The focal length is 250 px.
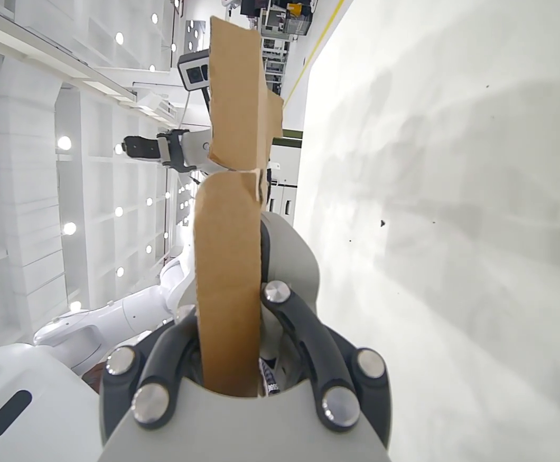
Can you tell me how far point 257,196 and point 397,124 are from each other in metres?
0.24

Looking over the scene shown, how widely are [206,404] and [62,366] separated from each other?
0.51 metres

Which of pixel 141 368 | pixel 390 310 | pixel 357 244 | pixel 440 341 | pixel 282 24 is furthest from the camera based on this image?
pixel 282 24

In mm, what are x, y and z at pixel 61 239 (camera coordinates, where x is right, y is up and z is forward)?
(-3853, -148, 4014)

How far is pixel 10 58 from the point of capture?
2.94 metres

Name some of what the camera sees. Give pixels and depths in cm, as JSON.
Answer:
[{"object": "cardboard", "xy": [236, 93], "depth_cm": 8.9}]

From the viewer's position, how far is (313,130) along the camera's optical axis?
584 mm

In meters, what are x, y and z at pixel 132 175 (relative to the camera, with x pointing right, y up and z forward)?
(-3.467, 1.314, 5.594)

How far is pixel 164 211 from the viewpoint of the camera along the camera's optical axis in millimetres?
6882

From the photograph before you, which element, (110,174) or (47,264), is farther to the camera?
(110,174)

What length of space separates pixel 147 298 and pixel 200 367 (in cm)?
53.1

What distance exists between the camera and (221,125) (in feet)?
0.29

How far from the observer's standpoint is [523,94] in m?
0.14

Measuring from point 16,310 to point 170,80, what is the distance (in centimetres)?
465.6

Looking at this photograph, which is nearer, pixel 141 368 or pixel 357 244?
pixel 141 368

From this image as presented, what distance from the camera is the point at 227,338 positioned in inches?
3.13

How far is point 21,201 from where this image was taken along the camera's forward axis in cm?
333.8

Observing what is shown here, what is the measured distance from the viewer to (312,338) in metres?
0.07
